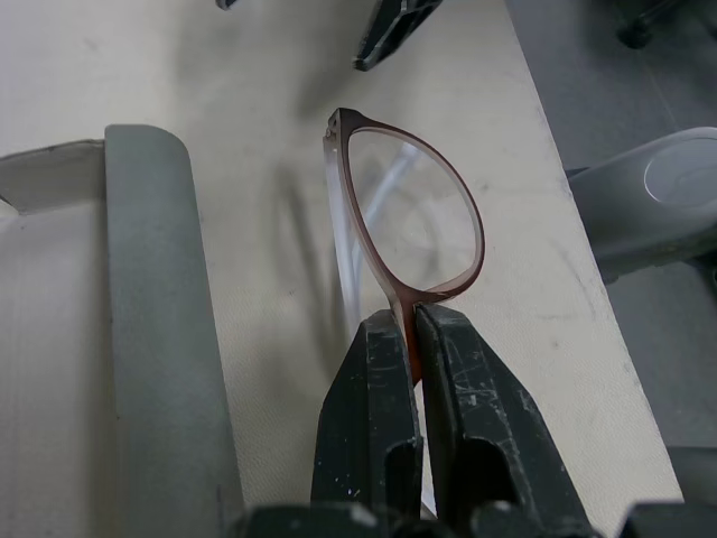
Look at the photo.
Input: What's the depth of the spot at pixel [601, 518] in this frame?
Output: 11.6 cm.
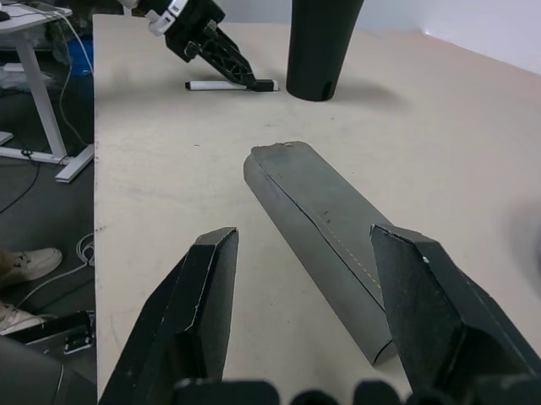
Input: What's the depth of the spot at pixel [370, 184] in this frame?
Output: 26.4 cm.
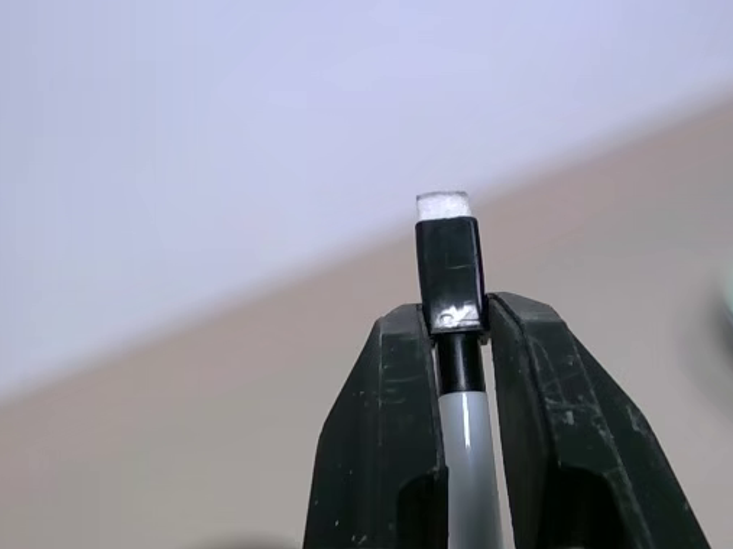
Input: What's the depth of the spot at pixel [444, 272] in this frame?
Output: 10.8 cm.
